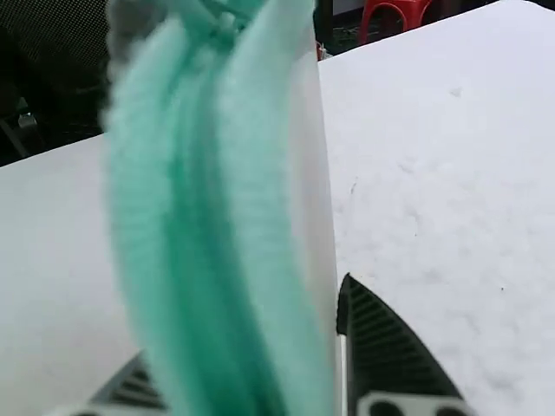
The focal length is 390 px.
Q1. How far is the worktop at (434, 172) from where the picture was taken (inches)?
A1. Approximately 14.2 inches

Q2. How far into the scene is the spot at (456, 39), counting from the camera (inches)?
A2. Approximately 21.7 inches

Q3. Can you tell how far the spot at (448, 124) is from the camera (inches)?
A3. Approximately 16.2 inches

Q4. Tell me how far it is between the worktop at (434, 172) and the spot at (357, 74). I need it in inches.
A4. Approximately 8.1 inches

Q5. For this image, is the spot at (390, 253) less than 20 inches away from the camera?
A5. Yes

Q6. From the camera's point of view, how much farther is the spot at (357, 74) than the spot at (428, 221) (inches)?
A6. Approximately 7.4 inches

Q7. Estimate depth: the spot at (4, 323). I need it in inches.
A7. Approximately 11.3 inches

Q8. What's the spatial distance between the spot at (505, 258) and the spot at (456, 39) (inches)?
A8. Approximately 15.4 inches

